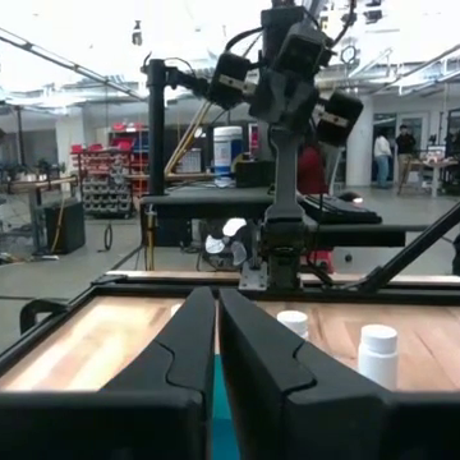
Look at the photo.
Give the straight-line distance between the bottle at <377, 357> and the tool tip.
16.0in

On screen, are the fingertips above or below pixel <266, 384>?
above

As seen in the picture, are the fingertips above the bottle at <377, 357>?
yes

